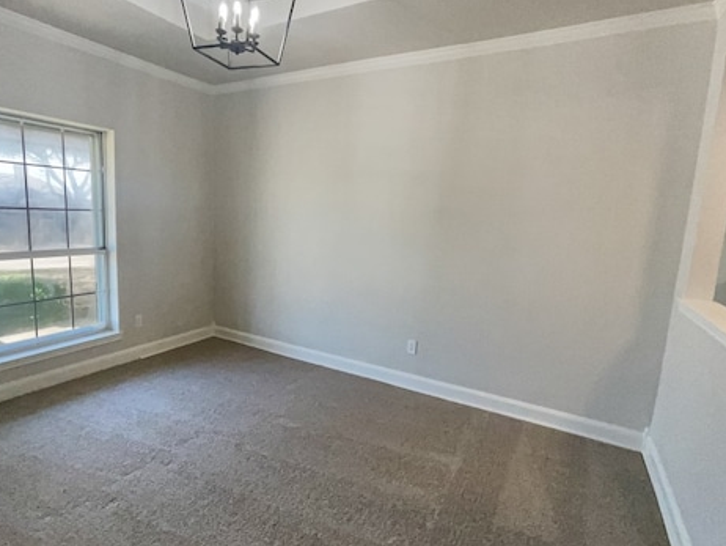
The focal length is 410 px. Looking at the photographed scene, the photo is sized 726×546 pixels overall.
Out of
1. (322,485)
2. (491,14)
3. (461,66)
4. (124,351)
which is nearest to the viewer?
(322,485)

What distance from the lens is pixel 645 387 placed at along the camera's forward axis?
2.81 metres

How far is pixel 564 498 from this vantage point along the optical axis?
229 centimetres

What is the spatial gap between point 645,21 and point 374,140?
186cm

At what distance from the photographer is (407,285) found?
3.51 m

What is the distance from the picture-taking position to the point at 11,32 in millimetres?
2602

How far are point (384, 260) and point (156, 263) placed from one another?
7.32ft

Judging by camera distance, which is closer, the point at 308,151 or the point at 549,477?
the point at 549,477

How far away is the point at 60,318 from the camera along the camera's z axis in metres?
3.30

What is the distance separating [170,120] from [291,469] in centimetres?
333

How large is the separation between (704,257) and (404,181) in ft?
6.37

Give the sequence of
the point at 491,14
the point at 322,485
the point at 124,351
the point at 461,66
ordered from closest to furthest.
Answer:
the point at 322,485, the point at 491,14, the point at 461,66, the point at 124,351

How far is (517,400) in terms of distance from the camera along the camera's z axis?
3162 millimetres

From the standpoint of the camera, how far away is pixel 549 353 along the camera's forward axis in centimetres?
305

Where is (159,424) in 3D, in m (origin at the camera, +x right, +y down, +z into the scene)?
(-1.38, 1.01, 2.67)

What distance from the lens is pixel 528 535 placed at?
199cm

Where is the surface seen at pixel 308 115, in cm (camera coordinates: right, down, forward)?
(-52, -146, 376)

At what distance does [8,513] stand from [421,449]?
2.19 meters

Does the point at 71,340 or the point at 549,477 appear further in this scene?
the point at 71,340

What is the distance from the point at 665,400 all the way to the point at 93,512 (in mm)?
3113

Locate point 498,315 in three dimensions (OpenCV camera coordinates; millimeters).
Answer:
(998, 314, 3189)

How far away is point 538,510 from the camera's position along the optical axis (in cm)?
217

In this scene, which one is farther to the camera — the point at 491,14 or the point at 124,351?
the point at 124,351
